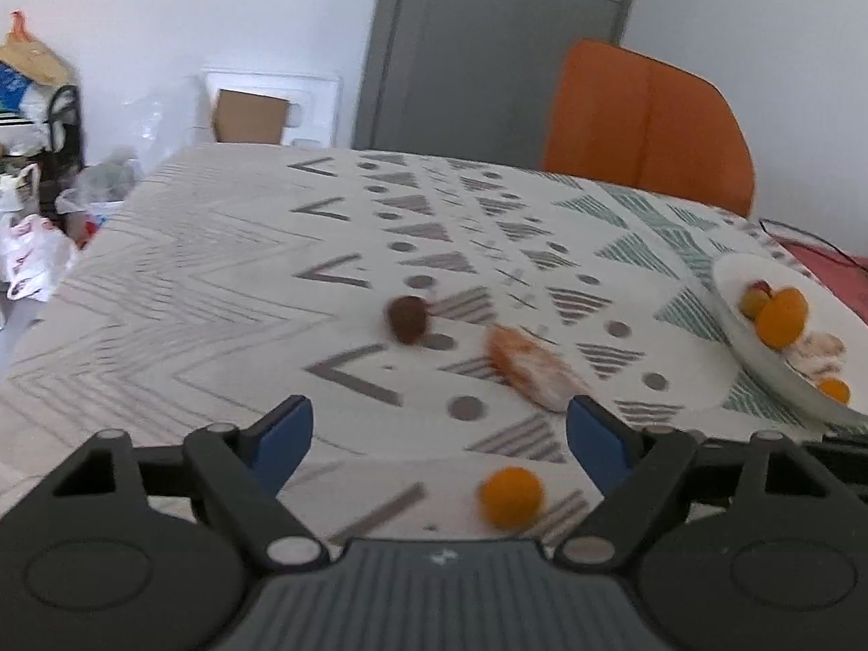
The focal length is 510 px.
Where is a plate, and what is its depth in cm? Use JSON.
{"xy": [787, 386], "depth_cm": 26.5}
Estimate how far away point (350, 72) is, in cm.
153.5
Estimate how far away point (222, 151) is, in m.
0.43
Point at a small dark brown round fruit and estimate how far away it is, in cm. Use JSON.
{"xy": [407, 312], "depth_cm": 26.2}
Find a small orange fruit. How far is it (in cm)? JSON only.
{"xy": [513, 496], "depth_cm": 18.1}
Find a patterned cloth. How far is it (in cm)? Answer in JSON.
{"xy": [238, 285], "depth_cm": 27.4}
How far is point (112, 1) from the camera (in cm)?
117.6
